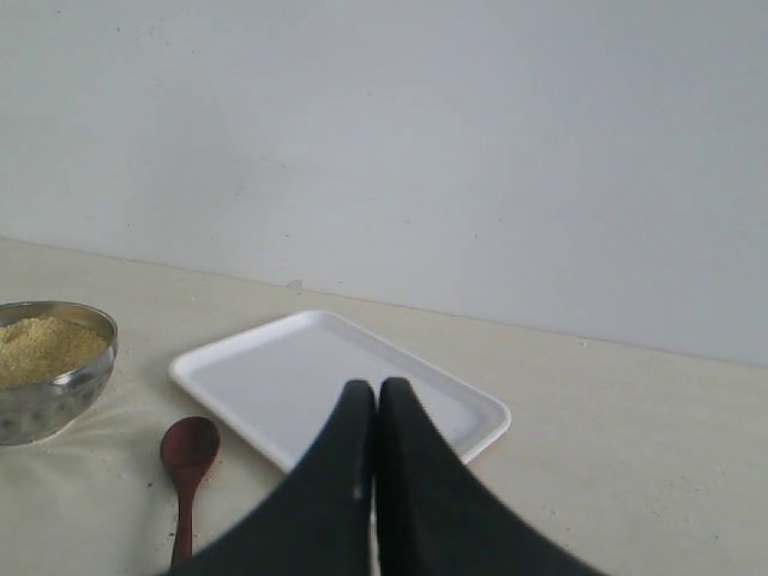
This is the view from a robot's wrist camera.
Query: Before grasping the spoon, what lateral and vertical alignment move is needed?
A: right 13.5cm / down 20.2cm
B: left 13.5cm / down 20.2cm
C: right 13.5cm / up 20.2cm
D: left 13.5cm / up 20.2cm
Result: B: left 13.5cm / down 20.2cm
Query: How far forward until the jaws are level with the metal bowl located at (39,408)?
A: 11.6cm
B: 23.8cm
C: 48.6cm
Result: B: 23.8cm
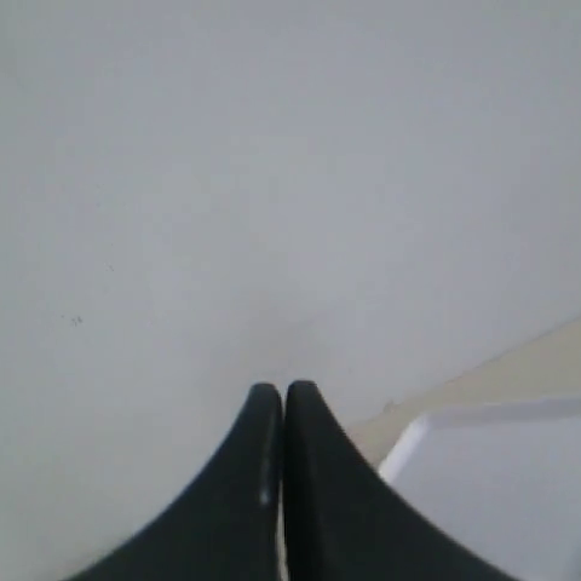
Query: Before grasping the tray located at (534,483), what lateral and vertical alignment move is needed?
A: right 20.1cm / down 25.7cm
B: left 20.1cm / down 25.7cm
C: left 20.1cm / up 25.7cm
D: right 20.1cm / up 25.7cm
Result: A: right 20.1cm / down 25.7cm
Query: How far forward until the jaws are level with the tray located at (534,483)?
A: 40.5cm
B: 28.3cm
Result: B: 28.3cm
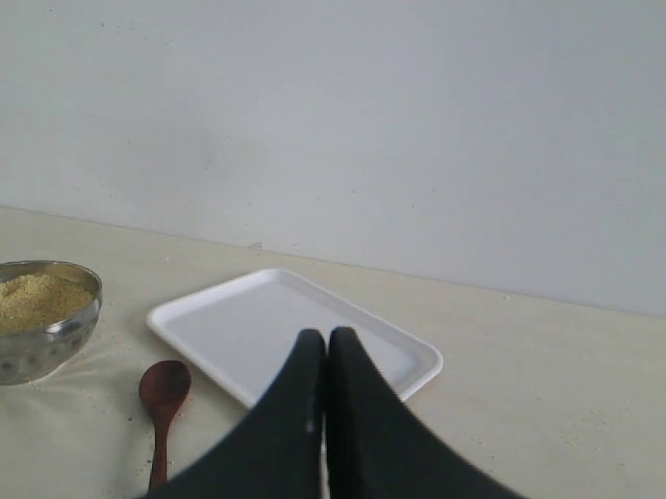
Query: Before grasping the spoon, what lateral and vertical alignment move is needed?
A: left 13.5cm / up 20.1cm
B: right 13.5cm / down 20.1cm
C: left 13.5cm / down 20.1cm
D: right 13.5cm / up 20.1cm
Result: C: left 13.5cm / down 20.1cm
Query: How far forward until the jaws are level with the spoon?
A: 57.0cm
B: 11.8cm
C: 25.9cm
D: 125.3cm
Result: C: 25.9cm
